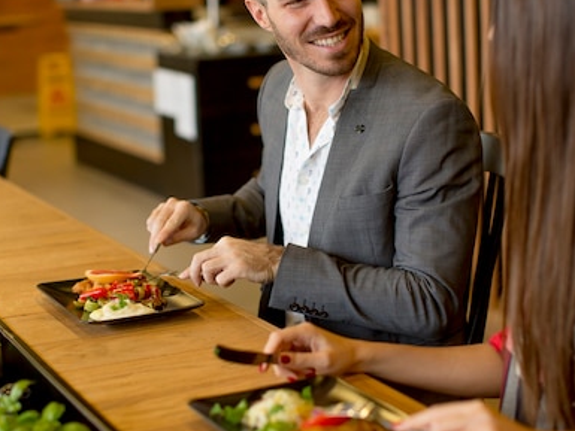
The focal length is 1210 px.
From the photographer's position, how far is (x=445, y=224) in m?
2.21

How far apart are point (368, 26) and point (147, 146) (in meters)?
1.64

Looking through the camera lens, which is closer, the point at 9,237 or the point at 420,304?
the point at 420,304

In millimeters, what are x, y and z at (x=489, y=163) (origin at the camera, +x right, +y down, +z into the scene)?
(409, -106, 2449)

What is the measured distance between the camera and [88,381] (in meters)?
1.83

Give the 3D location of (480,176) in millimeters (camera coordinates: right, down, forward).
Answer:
(365, -74, 2285)

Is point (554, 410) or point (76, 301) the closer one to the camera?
point (554, 410)

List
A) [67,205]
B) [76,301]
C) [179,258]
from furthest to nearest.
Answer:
[67,205] > [179,258] > [76,301]

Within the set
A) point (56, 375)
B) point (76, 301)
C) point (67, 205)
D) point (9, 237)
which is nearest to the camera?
point (56, 375)

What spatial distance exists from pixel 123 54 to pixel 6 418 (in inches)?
271

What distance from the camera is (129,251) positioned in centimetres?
268

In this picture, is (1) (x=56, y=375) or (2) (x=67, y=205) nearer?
(1) (x=56, y=375)

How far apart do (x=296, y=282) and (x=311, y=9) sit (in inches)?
21.5

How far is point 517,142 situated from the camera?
57.7 inches

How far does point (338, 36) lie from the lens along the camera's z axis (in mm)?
2347

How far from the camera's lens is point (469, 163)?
2262mm

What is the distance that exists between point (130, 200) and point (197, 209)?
518 centimetres

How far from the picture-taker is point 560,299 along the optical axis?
1.46 m

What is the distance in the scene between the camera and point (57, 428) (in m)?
1.50

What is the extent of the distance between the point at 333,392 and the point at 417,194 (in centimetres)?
66

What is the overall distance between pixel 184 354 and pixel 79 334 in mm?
221

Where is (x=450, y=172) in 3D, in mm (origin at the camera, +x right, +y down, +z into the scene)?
(302, -80, 2238)

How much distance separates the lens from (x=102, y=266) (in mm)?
2578
